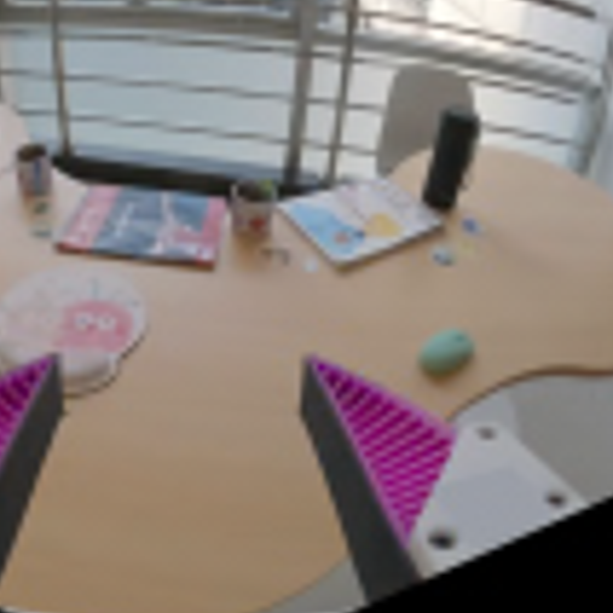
Which of the spot @ (31, 170) and the light wooden table @ (182, 488) is at the greater distance from the camera?
spot @ (31, 170)
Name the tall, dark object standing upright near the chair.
A black cylinder, possibly a speaker
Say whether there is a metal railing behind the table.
Yes, there is.
how much deeper in the frame is the point at (106, 37) than the point at (78, 465)
Report lengths in m. Number only.
1.34
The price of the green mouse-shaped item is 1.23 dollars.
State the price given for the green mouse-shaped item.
1.23 dollars
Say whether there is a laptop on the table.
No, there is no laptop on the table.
